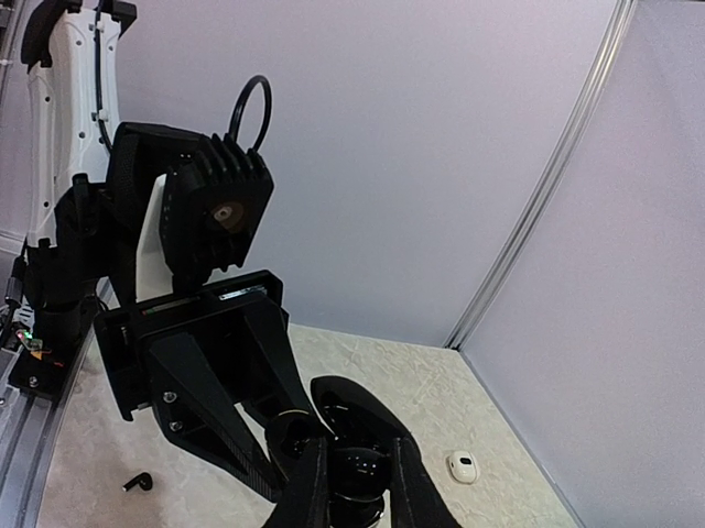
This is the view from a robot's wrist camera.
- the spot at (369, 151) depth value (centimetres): 61
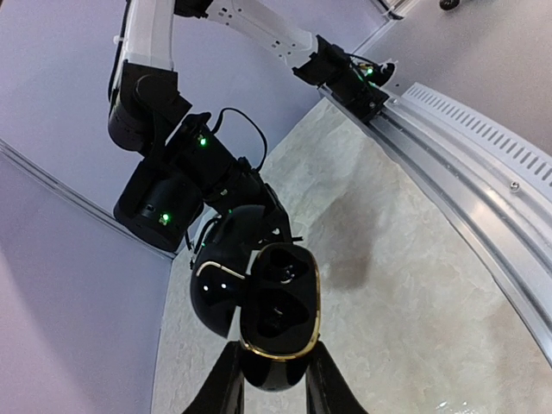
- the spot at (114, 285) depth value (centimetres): 75
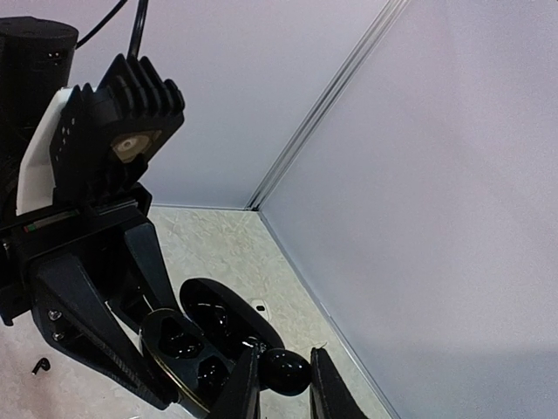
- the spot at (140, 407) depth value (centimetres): 33
